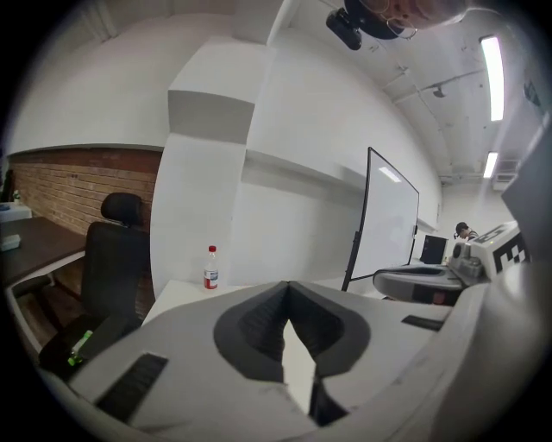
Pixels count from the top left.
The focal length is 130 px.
### Give me the depth of the surface at (281, 105). Measure in centimeters. Reply in plain English.
It's 62 centimetres away.

### Tell me the distance from the camera to the surface at (393, 250). Measure in centimeters. Reply in plain English.
Depth: 90 centimetres.

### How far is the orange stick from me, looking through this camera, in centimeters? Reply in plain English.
I can't find the orange stick in this picture.

